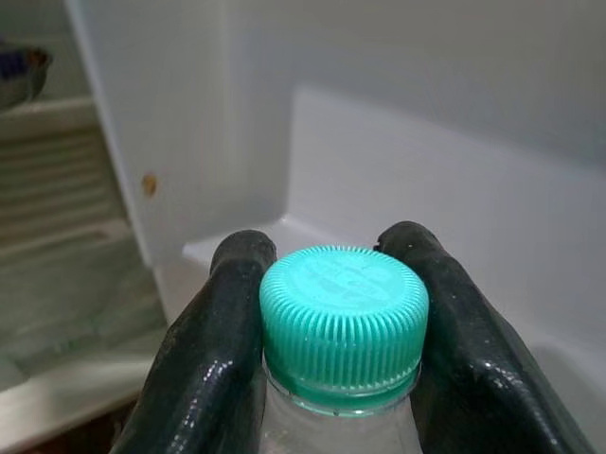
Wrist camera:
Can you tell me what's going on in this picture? A gripper with two black fingers is around a clear bottle with a teal cap, in front of pale surfaces that look like an open fridge.
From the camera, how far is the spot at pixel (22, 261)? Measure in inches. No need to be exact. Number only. 18
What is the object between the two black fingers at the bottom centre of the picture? A plastic bottle
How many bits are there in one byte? Eight
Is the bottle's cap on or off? On
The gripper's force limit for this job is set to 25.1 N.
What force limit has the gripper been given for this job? 25.1 N
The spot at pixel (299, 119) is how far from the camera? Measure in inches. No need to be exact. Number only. 10
